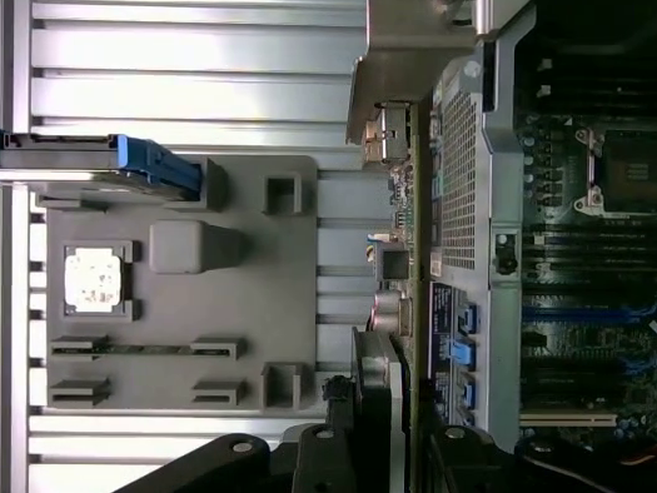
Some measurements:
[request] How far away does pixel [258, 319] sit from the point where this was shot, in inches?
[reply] 16.0 inches or so.
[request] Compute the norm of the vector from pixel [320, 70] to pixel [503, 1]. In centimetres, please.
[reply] Roughly 19.4 centimetres.
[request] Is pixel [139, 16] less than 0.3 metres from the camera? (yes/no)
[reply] No
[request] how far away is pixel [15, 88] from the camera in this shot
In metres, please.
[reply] Somewhere near 0.415 metres.
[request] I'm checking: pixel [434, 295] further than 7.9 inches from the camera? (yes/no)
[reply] Yes
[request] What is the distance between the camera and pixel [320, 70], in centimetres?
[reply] Roughly 40.9 centimetres from the viewpoint.
